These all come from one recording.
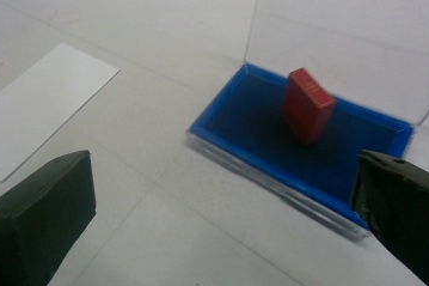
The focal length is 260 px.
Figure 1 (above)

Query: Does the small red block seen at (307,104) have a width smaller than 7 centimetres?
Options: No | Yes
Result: Yes
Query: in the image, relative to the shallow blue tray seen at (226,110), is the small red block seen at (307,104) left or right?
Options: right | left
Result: right
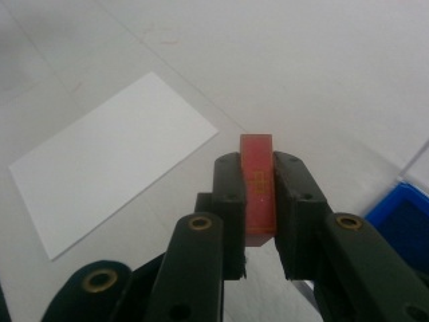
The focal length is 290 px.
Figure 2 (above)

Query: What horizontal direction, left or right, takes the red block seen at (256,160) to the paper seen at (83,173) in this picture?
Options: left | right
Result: left
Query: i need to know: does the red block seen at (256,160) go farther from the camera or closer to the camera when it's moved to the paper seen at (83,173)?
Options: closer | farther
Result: farther
